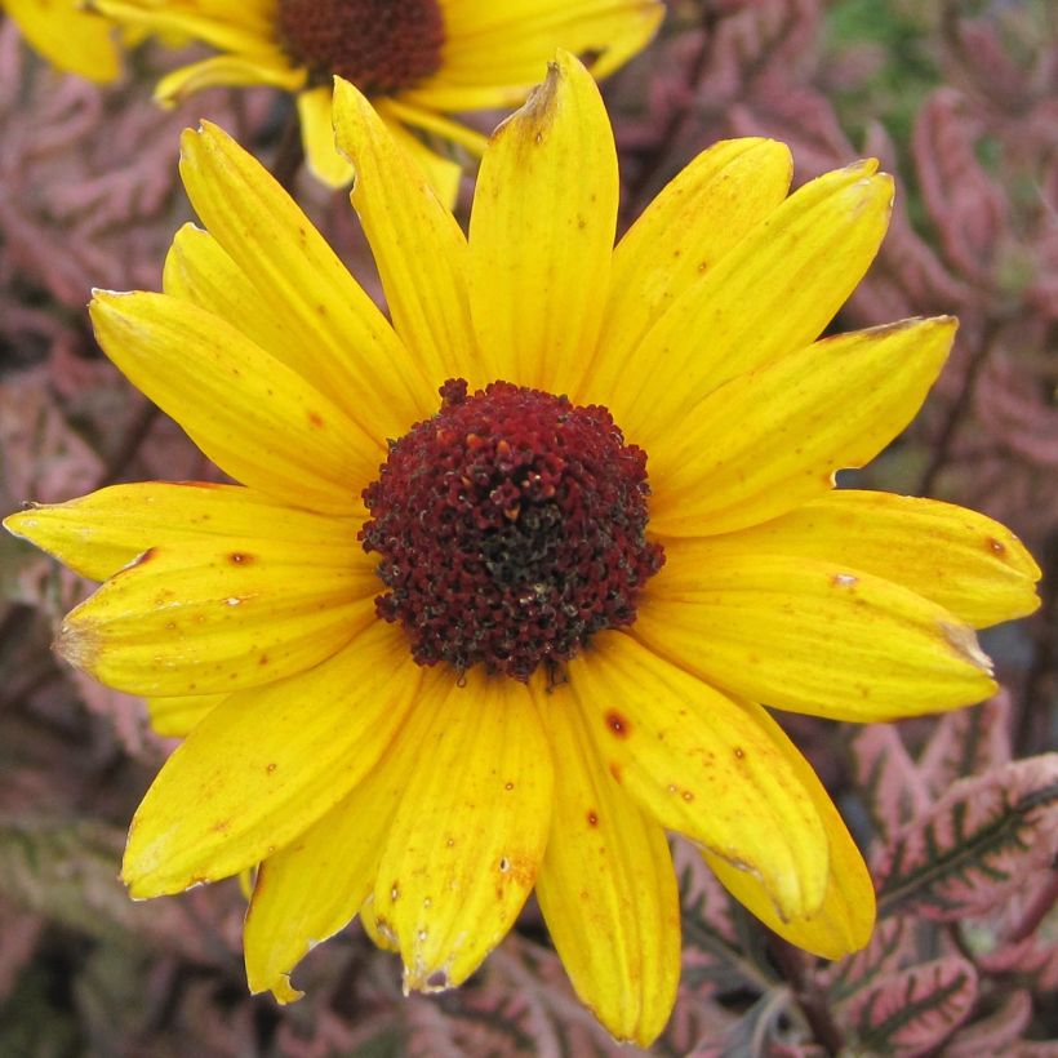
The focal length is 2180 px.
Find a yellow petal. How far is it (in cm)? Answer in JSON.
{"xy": [608, 888], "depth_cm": 12.5}
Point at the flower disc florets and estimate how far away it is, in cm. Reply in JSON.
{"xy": [510, 529], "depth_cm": 12.9}
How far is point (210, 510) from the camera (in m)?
0.129
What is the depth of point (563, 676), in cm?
13.2
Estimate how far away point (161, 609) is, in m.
0.122
